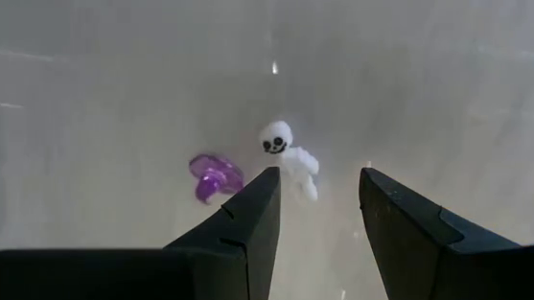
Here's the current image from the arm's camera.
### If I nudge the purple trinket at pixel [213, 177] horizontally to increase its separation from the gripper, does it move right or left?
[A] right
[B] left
[B] left

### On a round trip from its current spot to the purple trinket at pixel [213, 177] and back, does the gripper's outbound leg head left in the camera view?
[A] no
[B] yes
[B] yes

